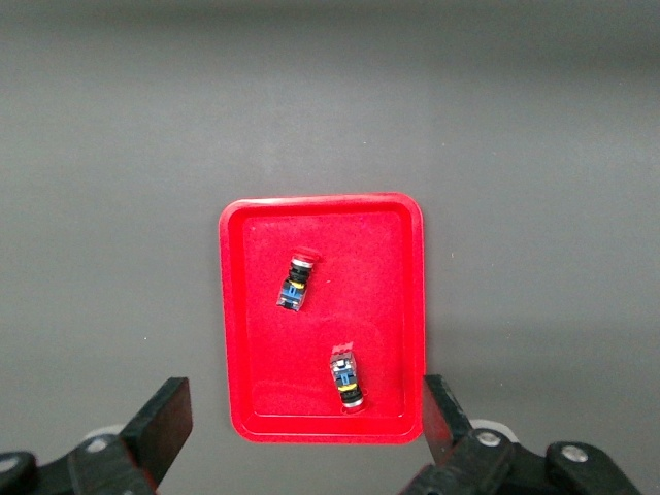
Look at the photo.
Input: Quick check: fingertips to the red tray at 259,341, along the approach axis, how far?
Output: 39 centimeters in the pointing direction.
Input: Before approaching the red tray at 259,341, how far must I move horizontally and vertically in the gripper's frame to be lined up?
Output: Move the gripper 9 centimeters to the left and 10 centimeters down.
